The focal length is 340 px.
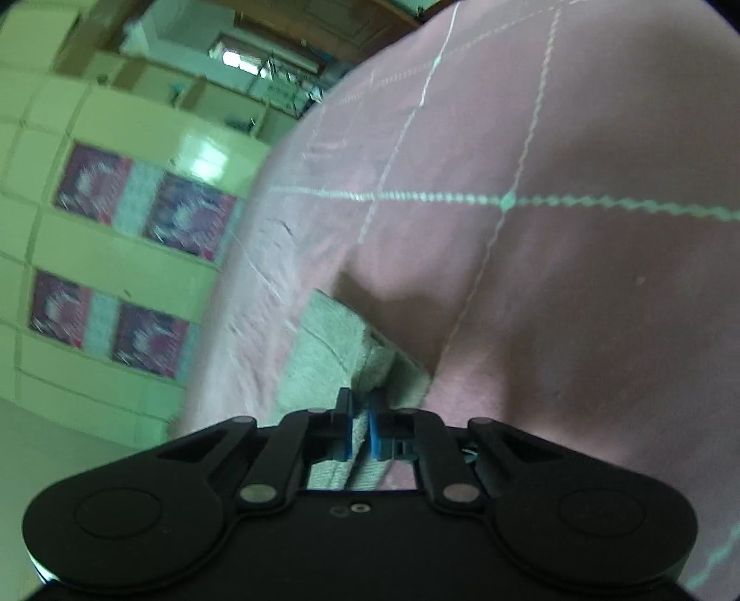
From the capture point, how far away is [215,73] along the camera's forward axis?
9.392 feet

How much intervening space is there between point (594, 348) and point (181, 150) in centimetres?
193.3

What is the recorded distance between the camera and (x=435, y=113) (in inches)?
8.75

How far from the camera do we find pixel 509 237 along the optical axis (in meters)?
0.139

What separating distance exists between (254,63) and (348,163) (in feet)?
17.005

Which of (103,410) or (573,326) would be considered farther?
(103,410)

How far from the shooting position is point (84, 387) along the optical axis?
1.547 metres

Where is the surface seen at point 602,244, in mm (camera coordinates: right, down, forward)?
(83, -25, 98)

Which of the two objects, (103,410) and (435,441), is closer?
(435,441)

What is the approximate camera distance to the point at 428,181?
20.9 cm

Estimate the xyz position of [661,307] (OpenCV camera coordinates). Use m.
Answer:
(0.088, -0.003, 0.074)

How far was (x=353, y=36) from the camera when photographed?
181.0cm

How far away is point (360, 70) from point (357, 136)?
0.654 ft

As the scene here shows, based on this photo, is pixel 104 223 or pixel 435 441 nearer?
pixel 435 441

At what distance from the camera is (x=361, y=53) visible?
199.5 centimetres

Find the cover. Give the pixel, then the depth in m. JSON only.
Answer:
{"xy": [555, 301], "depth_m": 0.112}

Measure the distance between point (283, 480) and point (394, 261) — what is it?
175 mm

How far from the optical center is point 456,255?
0.169 meters
